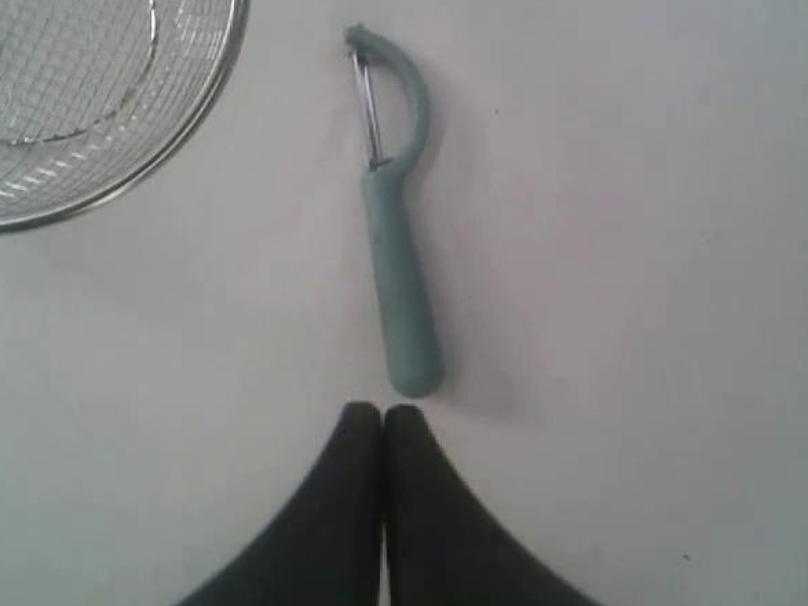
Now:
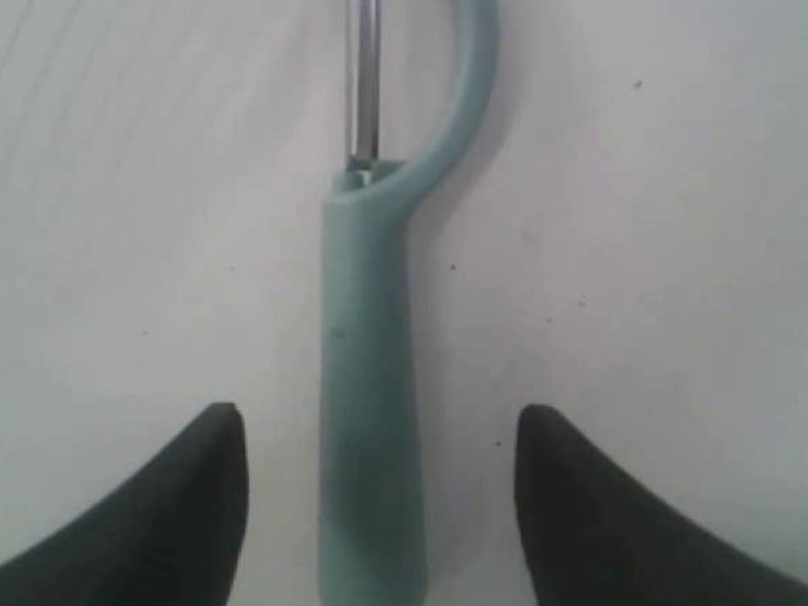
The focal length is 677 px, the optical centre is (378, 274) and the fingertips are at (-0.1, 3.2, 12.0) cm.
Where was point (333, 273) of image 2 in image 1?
[371, 212]
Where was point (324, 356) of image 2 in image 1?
[372, 252]
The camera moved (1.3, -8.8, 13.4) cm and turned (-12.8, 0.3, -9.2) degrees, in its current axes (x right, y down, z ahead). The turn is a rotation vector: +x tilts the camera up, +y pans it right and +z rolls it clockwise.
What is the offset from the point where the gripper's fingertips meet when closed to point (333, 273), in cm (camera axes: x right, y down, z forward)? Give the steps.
Match in image 1: (371, 212)
Lens distortion: small
Corrected for the turn = (371, 212) rotated by (12.8, -0.3, 9.2) degrees = (390, 54)
Parallax in y = 54 − 273 = -219 px
Pixels from centre = 54 − 274 = -220 px
Depth = (focal length × move down − pixels from centre × move ahead) ÷ parallax = (677 × (-8.8) − (-220) × 13.4) ÷ (-219) = (-5957.6 − (-2948)) ÷ (-219) = -3009.6 ÷ (-219) = 13.7 cm
Right of the camera = (x − centre x) × depth ÷ focal length = (333 − 378) × 13.7 ÷ 677 = -0.9 cm
Down from the camera = (y − centre y) × depth ÷ focal length = (273 − 274) × 13.7 ÷ 677 = 0.0 cm
Offset = (right, down, depth) − fingertips = (-0.9, 0.0, 13.7) − (-0.1, 3.2, 12.0) = (-0.8, -3.2, 1.7) cm
Is that point where the fingertips would close? no
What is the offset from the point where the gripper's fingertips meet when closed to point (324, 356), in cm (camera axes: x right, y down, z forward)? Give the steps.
Match in image 1: (372, 252)
Lens distortion: small
Corrected for the turn = (372, 252) rotated by (12.8, -0.3, 9.2) degrees = (384, 97)
Parallax in y = 97 − 356 = -259 px
Pixels from centre = 97 − 274 = -177 px
Depth = (focal length × move down − pixels from centre × move ahead) ÷ parallax = (677 × (-8.8) − (-177) × 13.4) ÷ (-259) = (-5957.6 − (-2371.8)) ÷ (-259) = -3585.8 ÷ (-259) = 13.8 cm
Right of the camera = (x − centre x) × depth ÷ focal length = (324 − 378) × 13.8 ÷ 677 = -1.1 cm
Down from the camera = (y − centre y) × depth ÷ focal length = (356 − 274) × 13.8 ÷ 677 = 1.7 cm
Offset = (right, down, depth) − fingertips = (-1.1, 1.7, 13.8) − (-0.1, 3.2, 12.0) = (-1.0, -1.5, 1.8) cm
Is that point where the fingertips would close? no
